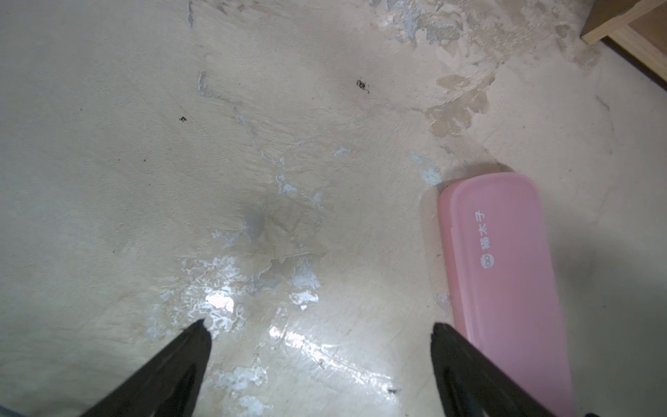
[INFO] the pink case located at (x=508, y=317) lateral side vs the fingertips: right
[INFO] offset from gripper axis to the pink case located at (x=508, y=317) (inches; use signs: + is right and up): (5, -2)
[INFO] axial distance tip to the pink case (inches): 2
